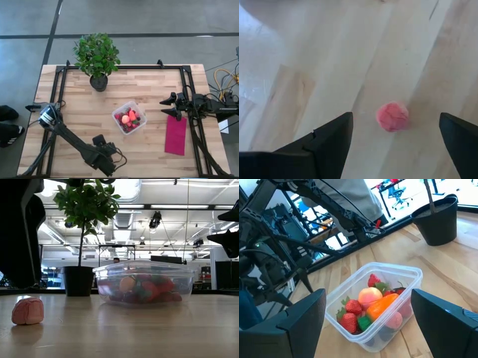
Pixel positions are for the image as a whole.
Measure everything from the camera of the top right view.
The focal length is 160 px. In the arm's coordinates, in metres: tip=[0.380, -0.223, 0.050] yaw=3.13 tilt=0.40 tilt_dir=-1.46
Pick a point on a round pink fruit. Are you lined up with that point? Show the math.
Round pink fruit: pixel (392, 116)
Spot straight below the gripper: (396, 114)
Gap right in the picture ≈ -0.003 m
Gap up in the picture ≈ -0.001 m
Picture right, in the arm's axes = (cos(yaw), sin(yaw)) = (cos(3.13), sin(3.13)) = (-1.000, 0.012)
Picture up, in the arm's axes = (-sin(yaw), cos(yaw)) = (-0.012, -1.000)
Move = gap right × picture right + gap up × picture up = -0.003 × (-1.000, 0.012) + (-0.001) × (-0.012, -1.000) = (0.003, 0.001) m
New position = tip + move = (0.380, -0.223) + (0.003, 0.001) = (0.383, -0.222) m
Length of the move = √(0.003² + 0.001²) = 0.003 m
Lined up (within 0.02 m)? 0.003 < 0.02, so yes
